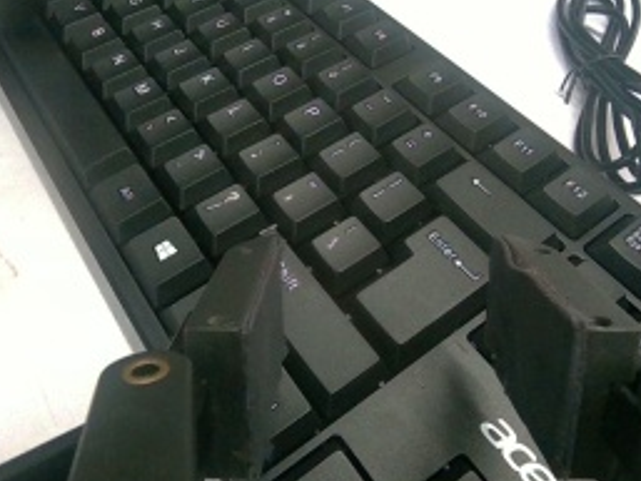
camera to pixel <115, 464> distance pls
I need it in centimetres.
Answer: 5.4
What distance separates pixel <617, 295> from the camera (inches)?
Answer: 5.1
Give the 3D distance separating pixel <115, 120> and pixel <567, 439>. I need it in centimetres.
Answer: 15.8
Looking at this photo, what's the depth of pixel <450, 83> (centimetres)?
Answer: 17.0
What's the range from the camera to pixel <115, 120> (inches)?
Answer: 6.9
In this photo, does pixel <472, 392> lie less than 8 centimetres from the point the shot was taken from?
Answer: no
